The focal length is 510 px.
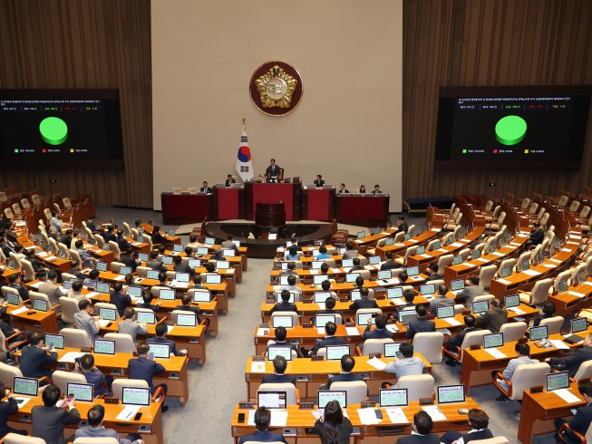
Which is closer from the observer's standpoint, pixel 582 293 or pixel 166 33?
pixel 582 293

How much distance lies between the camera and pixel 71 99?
22.0 m

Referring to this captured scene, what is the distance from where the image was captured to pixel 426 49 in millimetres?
21610

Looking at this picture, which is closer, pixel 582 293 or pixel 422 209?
pixel 582 293

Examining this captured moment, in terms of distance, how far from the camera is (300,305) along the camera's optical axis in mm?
10072

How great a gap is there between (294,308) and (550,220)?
41.3 feet

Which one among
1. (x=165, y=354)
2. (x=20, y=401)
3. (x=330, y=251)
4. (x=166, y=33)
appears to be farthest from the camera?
(x=166, y=33)

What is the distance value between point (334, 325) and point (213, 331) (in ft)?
11.0

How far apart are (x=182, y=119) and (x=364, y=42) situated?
8198 mm

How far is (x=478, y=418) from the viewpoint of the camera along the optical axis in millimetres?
5538

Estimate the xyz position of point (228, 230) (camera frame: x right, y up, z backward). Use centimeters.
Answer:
(-240, -31, -1819)

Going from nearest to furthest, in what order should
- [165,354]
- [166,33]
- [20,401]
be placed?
1. [20,401]
2. [165,354]
3. [166,33]

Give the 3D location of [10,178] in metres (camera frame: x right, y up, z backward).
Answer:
(-13.37, 2.06, -23.56)

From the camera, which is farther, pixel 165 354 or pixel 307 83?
pixel 307 83

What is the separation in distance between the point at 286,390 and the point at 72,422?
2.58m

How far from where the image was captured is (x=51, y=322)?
9.38 m

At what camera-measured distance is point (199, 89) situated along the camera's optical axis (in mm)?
21475

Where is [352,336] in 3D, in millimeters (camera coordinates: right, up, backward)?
(955, -1957, -8772)

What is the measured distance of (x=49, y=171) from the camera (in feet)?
77.1

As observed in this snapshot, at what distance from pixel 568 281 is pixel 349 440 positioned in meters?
7.91

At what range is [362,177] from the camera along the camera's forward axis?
22168 mm

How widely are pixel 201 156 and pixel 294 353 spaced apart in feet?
51.0

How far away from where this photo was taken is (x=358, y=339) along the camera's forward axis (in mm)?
8870
